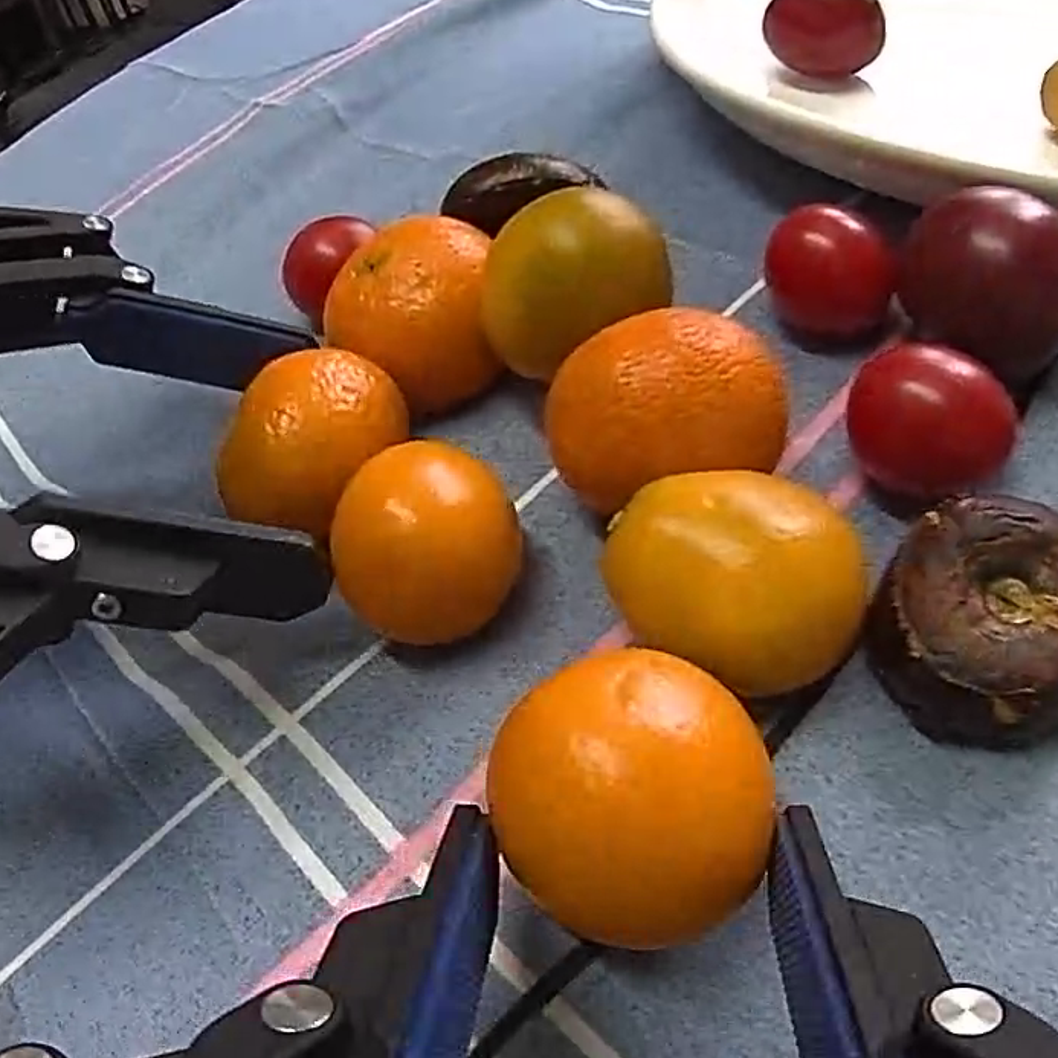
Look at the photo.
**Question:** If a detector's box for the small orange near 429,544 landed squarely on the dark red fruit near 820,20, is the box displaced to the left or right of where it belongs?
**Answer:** right

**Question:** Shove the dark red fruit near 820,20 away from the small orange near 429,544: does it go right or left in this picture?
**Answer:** right

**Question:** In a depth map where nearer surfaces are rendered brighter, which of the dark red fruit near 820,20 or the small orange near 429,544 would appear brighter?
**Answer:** the small orange

